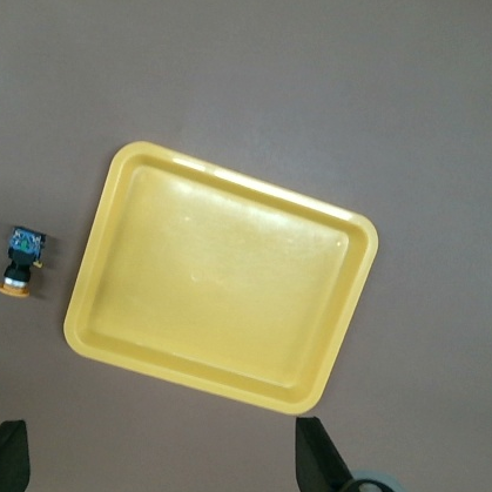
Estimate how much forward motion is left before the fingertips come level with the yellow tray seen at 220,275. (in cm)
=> Roughly 40.8 cm.
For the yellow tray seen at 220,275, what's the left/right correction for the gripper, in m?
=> Approximately 0.050 m right.
